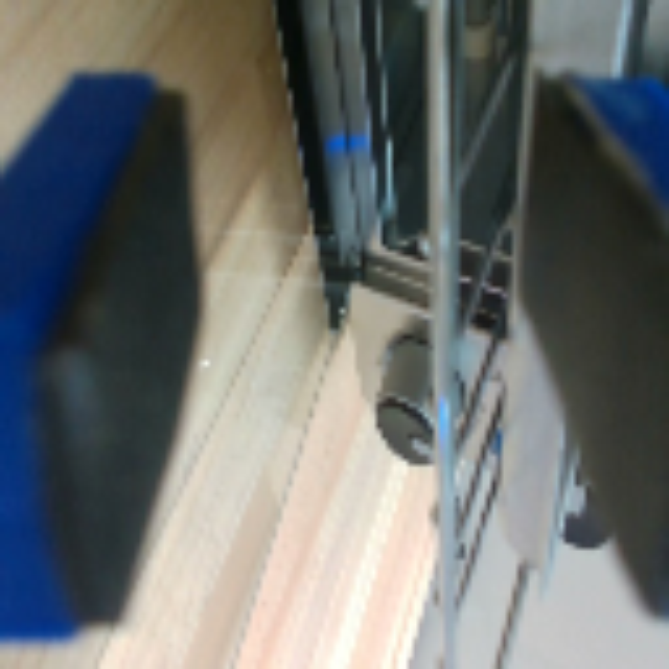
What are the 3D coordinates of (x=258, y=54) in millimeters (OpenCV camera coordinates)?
(-24, -66, 204)

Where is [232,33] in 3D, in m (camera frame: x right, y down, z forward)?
(-0.030, -0.065, 0.190)

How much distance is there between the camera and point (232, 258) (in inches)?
8.33

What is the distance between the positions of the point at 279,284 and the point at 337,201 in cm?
3.2

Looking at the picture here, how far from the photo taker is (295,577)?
0.322m

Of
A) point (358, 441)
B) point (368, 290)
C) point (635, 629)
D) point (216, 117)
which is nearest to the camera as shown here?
point (216, 117)

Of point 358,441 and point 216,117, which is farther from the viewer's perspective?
point 358,441

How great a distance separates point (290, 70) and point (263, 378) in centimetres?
8.6

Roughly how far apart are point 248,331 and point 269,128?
5.3cm

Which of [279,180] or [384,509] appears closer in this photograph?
[279,180]

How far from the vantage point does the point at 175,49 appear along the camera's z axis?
0.553 feet

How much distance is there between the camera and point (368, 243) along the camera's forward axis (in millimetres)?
255

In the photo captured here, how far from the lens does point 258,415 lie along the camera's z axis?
249 millimetres

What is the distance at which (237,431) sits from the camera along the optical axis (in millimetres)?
237

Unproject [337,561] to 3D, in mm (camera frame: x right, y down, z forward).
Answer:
(1, 100, 379)

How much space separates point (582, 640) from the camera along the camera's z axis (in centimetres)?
64.9

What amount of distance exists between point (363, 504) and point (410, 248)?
0.617 ft

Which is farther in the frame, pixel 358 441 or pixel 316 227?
pixel 358 441

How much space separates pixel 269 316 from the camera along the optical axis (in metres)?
0.241

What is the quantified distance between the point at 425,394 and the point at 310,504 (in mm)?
96

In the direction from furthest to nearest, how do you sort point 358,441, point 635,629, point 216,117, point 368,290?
point 635,629 → point 358,441 → point 368,290 → point 216,117

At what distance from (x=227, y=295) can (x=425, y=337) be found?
8.6 centimetres

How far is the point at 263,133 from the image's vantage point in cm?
21.5
